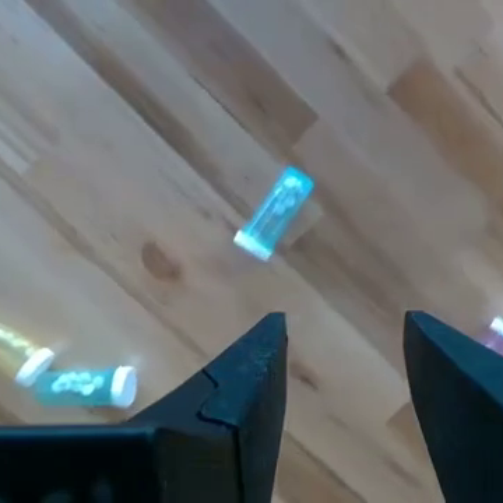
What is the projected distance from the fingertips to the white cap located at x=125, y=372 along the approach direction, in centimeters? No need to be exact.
Approx. 17 cm
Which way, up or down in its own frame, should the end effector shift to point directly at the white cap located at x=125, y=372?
Down
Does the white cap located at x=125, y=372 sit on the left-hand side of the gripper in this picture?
Yep
